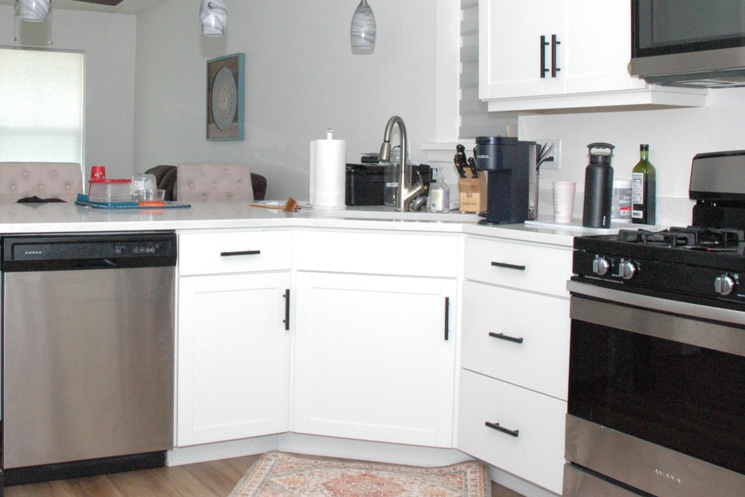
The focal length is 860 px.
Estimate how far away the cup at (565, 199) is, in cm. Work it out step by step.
Endpoints: (564, 181), (564, 223)
Real span ≈ 15.2 cm
Span in pixels = 223 - 181 = 42 px
Distance from the camera = focal length * real span / span in pixels = 860 * 15.2 / 42 = 311.2 cm
